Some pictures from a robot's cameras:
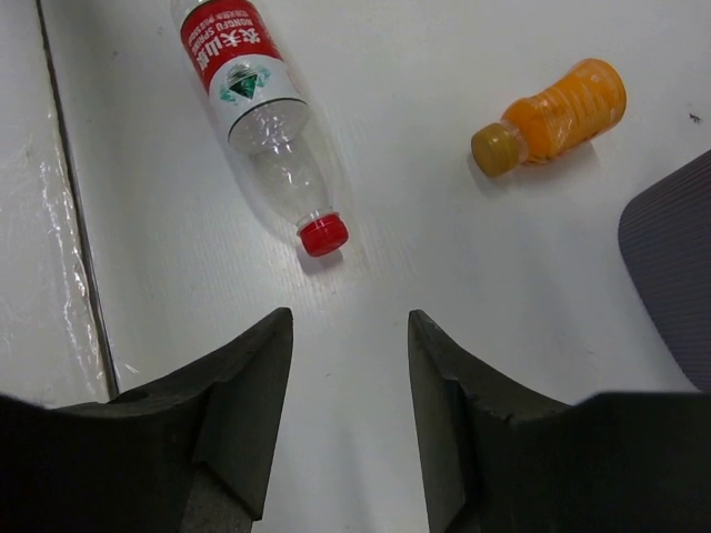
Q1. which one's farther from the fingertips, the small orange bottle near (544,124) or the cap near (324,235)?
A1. the small orange bottle

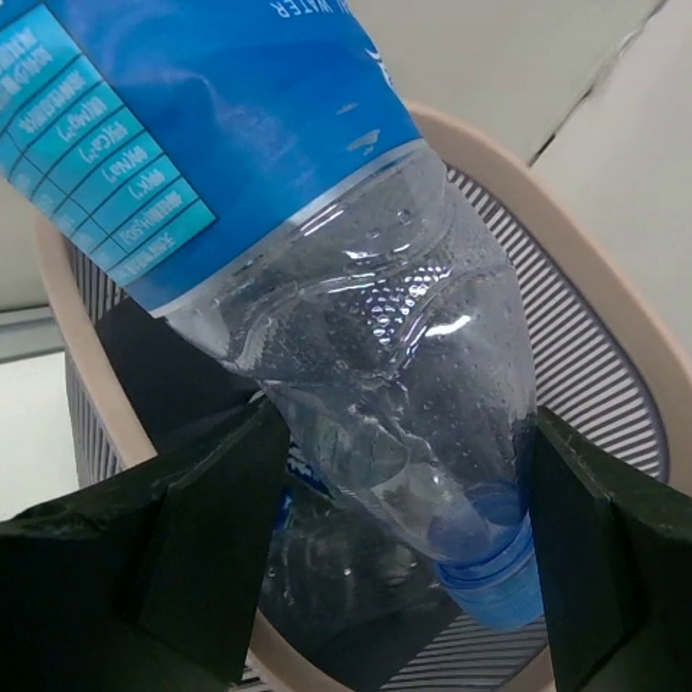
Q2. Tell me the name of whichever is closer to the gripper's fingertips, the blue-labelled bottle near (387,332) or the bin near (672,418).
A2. the blue-labelled bottle

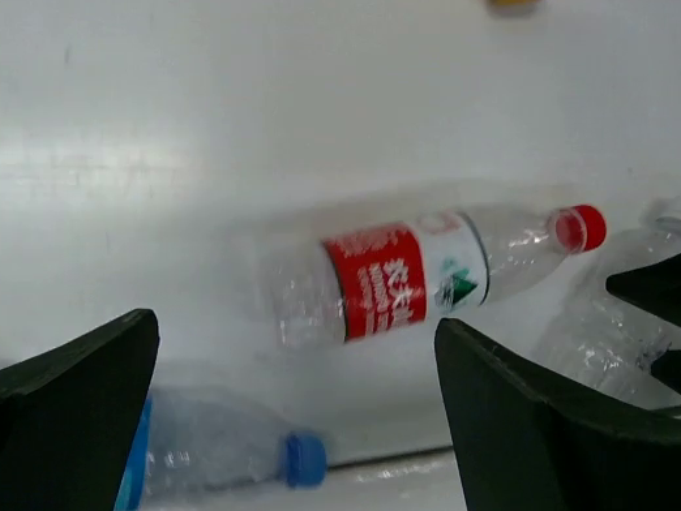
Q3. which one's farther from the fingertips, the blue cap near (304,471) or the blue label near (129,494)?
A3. the blue cap

